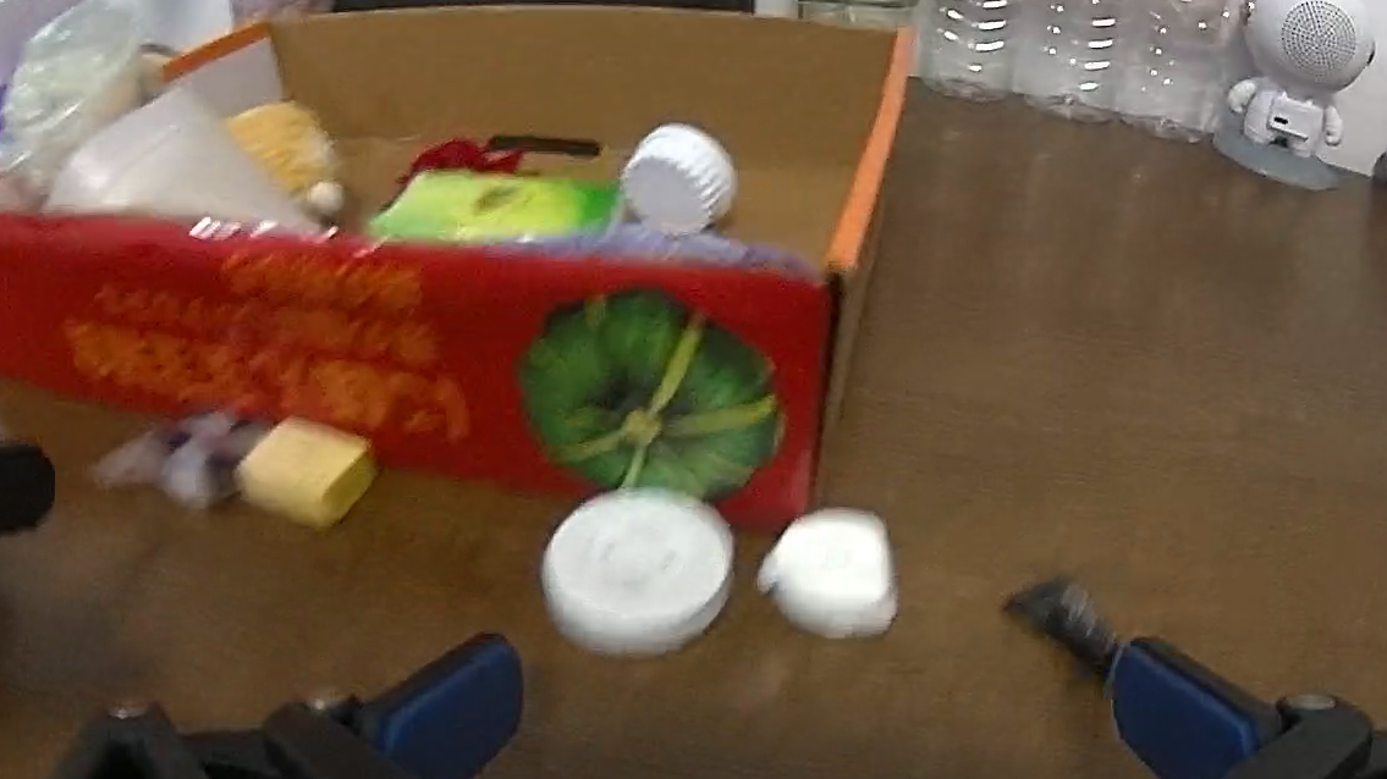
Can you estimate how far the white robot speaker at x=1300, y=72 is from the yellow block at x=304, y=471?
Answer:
538 mm
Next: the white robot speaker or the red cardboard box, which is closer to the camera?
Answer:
the red cardboard box
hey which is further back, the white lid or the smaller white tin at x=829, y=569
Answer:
the white lid
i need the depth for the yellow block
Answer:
202 mm
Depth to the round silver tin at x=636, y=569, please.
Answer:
192 mm
